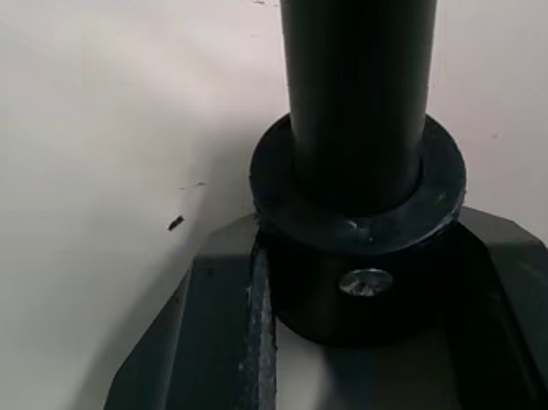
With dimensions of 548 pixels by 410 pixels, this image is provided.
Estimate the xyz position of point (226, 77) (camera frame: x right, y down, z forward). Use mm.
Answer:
(-10, -26, 132)

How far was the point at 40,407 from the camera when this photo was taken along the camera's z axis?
0.094m

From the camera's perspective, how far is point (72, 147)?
0.404 ft

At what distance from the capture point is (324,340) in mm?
95

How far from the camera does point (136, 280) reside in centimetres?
10.6

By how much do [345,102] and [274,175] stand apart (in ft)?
0.062

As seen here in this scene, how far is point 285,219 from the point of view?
8.0 centimetres

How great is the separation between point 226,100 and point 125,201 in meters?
0.030

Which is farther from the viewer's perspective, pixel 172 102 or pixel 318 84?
pixel 172 102

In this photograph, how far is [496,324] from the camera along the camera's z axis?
70 millimetres

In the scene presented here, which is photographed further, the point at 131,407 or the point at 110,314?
the point at 110,314

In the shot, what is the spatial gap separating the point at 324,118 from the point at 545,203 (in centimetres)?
5.7

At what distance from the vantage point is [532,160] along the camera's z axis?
0.115 meters

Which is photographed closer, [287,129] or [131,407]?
[131,407]

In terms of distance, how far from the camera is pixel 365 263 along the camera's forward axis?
0.251 ft

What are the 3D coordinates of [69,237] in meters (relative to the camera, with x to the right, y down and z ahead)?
(-0.035, 0.005, 0.111)

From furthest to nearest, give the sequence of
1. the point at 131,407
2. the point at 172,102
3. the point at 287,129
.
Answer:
the point at 172,102 → the point at 287,129 → the point at 131,407

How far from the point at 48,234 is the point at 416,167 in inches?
2.59

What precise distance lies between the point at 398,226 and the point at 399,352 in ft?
0.089

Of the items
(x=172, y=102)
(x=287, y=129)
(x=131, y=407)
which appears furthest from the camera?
(x=172, y=102)

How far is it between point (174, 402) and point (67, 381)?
0.040 meters

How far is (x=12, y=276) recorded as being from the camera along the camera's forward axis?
0.107m

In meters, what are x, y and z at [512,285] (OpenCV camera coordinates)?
(0.026, 0.009, 0.071)
